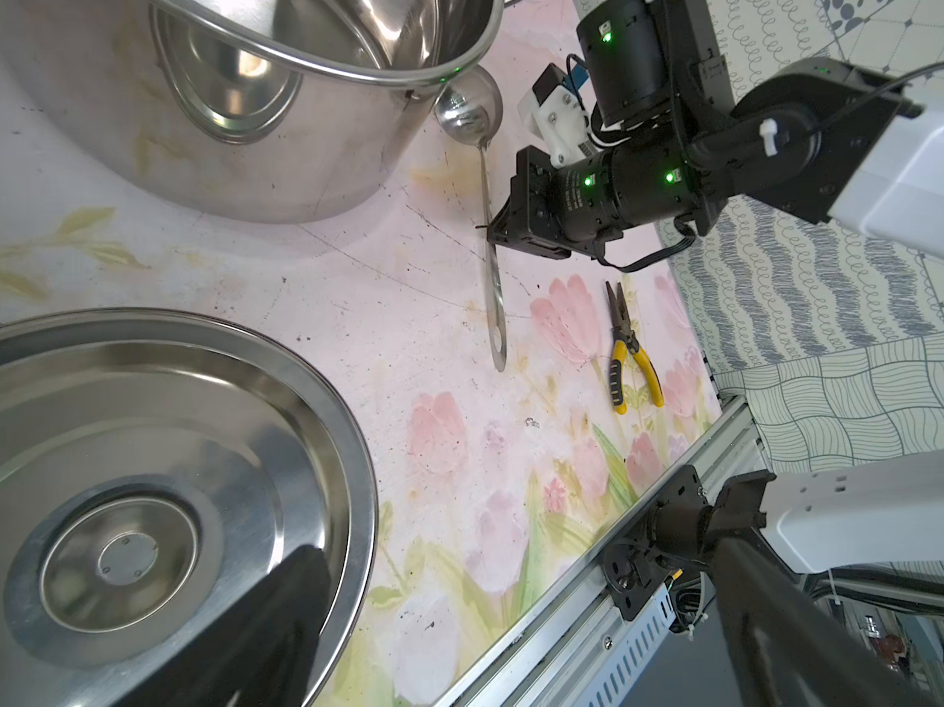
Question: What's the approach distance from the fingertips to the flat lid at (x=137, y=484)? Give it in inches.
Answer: 4 inches.

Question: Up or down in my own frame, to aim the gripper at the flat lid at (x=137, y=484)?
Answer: Down.

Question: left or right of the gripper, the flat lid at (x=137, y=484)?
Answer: Left.

